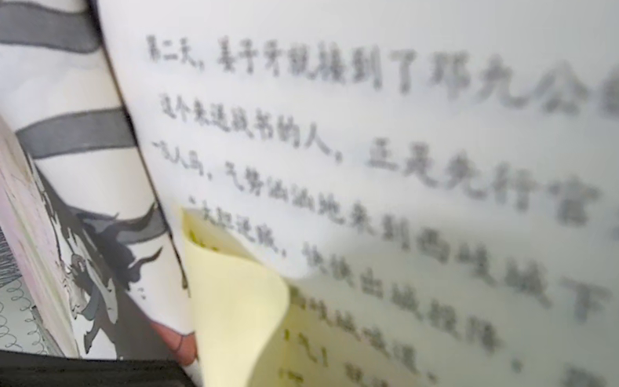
### How far does the yellow sticky note @ [236, 348] lie from the point of view of this shot (inches)?
Somewhere near 4.0in.

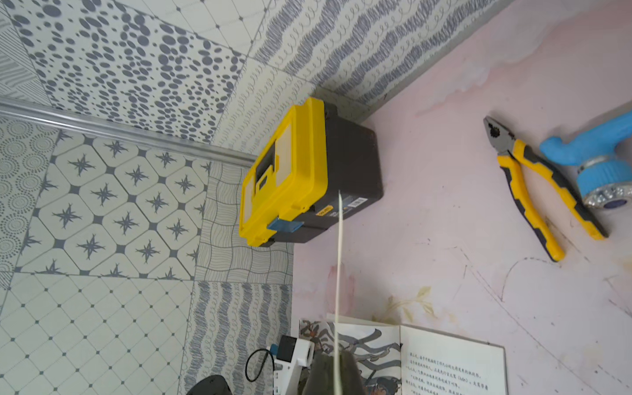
### How far does the spot at [77, 316] lie from the point of view of this shot (inches)?
Somewhere near 25.8in.

